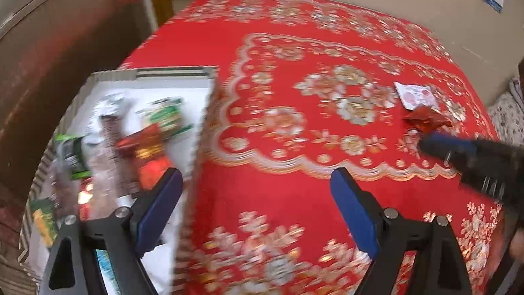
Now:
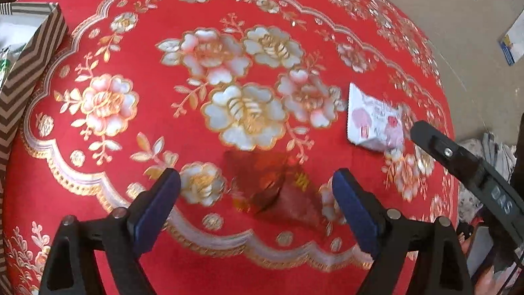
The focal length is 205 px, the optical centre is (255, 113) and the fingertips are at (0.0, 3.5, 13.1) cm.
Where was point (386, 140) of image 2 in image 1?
[426, 103]
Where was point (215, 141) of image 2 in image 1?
[349, 124]
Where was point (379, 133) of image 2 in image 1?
[421, 100]
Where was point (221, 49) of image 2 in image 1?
[328, 83]
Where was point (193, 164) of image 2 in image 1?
[344, 137]
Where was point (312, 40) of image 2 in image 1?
[365, 65]
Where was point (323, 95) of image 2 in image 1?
[385, 92]
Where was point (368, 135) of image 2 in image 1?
[416, 103]
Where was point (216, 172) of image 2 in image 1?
[357, 137]
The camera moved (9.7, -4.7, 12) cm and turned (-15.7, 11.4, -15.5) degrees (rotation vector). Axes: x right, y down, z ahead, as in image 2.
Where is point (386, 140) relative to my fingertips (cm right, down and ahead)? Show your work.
In image 1: (426, 103)
Lens distortion: too large to triangulate
Depth by eye ≈ 15.8 cm
Right of the camera ≈ 11.9 cm
Down from the camera ≈ 2.5 cm
Offset = (right, down, depth) − fingertips = (11.9, 2.5, 15.8) − (0.0, 3.5, 13.1) = (11.9, -1.0, 2.7) cm
Between the fingers? no
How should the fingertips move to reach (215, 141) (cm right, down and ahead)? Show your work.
In image 1: (349, 124)
Lens distortion: too large to triangulate
Depth by eye ≈ 13.4 cm
Right of the camera = (x − centre x) × depth / focal length = (215 − 255) × 13.4 / 205 = -2.6 cm
Down from the camera = (y − centre y) × depth / focal length = (141 − 113) × 13.4 / 205 = 1.8 cm
Offset = (right, down, depth) − fingertips = (-2.6, 1.8, 13.4) − (0.0, 3.5, 13.1) = (-2.6, -1.7, 0.3) cm
Between the fingers? maybe
